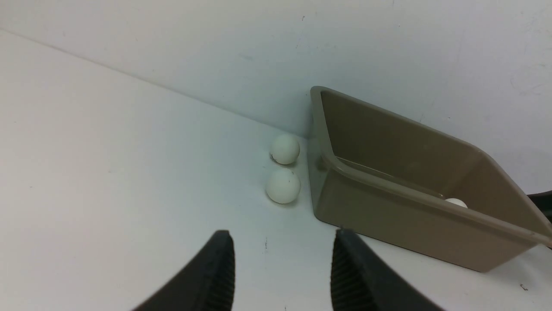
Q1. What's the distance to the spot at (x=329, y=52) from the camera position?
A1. ~55.0 cm.

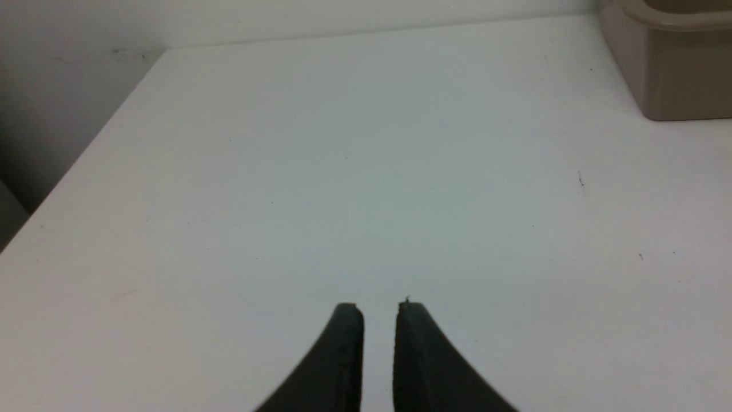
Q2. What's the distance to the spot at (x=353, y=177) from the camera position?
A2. ~37.5 cm.

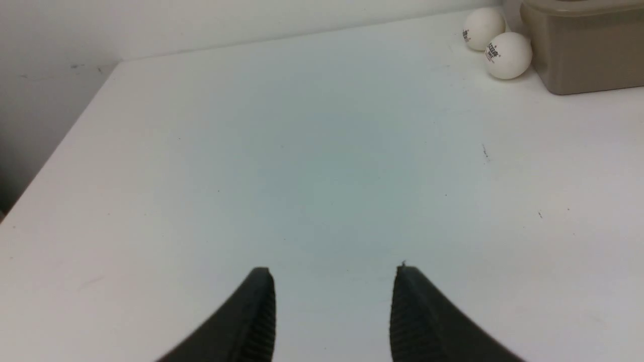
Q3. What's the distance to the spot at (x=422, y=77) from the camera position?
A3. ~45.2 cm.

